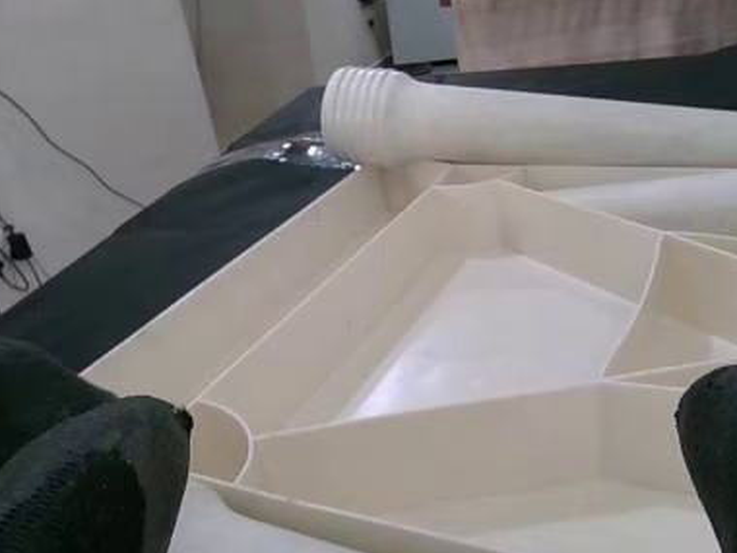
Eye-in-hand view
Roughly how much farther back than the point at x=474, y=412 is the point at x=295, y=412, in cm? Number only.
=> 5.5
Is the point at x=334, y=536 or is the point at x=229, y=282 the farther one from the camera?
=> point at x=229, y=282
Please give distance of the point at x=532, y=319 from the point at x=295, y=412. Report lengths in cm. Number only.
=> 8.9
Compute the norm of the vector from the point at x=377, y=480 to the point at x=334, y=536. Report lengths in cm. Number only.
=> 3.6
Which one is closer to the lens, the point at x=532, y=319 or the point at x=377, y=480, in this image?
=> point at x=377, y=480
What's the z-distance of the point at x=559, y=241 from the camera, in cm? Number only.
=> 30.0
